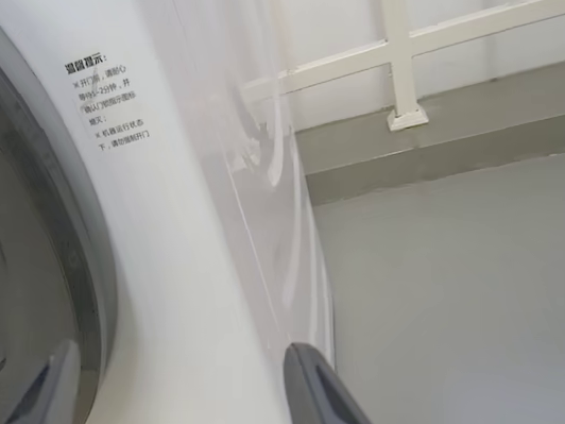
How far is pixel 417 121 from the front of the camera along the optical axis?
1000mm

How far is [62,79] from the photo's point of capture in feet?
0.79

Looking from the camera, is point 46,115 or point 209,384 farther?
point 209,384

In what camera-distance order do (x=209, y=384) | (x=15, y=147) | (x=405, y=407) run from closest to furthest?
(x=15, y=147)
(x=209, y=384)
(x=405, y=407)

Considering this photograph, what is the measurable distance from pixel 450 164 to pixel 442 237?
16.3cm

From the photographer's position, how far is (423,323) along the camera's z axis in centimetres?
70.0

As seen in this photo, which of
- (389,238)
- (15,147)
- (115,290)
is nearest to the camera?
(15,147)

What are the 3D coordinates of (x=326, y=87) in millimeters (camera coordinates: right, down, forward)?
(77, -229, 1043)

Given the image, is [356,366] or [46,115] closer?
[46,115]

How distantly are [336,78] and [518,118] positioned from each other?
0.29 metres

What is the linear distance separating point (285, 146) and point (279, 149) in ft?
0.15

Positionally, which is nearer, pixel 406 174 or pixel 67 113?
pixel 67 113

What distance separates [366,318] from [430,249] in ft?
0.54

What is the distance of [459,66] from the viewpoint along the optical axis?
1074mm

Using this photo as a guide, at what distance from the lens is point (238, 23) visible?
409 millimetres

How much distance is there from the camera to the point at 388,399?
60.8 centimetres

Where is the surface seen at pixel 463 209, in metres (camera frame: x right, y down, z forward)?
(0.276, 0.000, 0.897)

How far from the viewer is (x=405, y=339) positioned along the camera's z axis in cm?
68.2

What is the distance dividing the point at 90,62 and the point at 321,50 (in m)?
0.81

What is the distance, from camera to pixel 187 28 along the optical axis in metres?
0.28

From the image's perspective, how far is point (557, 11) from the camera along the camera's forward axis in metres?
0.96

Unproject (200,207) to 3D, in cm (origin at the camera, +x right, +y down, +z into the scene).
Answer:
(-4.2, -0.2, 27.0)

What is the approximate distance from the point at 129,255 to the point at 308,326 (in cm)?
24.3
